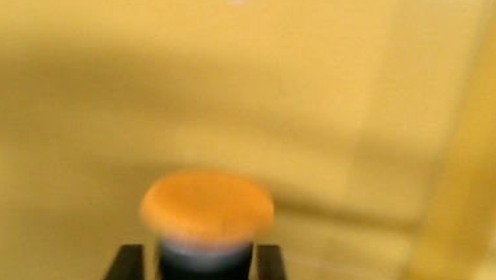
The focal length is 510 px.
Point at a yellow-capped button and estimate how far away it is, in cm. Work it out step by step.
Location: (205, 209)
Opposite edges: (141, 203), (273, 215)
Apparent size = sqrt((273 - 141)^2 + (215 - 203)^2) = 133 px
Actual size: about 3.9 cm
Depth = focal length * actual size / apparent size = 510 * 3.9 / 133 = 15.0 cm
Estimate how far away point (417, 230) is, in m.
0.184
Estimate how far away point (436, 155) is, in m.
0.178
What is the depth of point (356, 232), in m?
0.186
